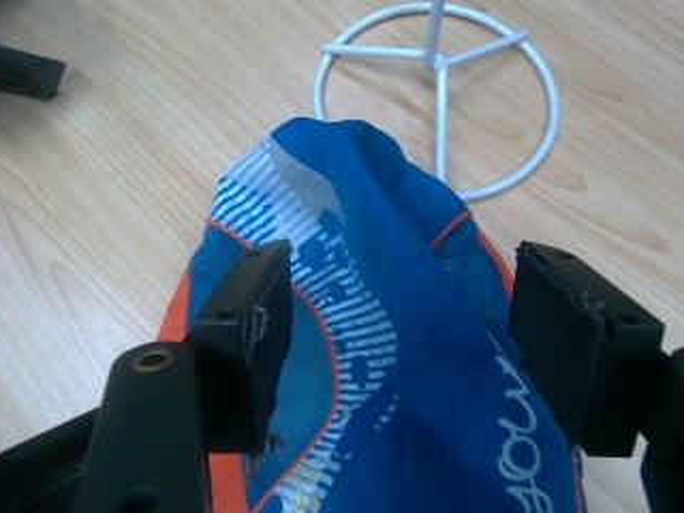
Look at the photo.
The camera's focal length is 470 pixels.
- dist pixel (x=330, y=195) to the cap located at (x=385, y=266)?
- Roughly 5.0 centimetres
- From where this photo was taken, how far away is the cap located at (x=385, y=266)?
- Roughly 12.7 centimetres
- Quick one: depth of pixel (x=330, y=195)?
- Roughly 16.8 centimetres
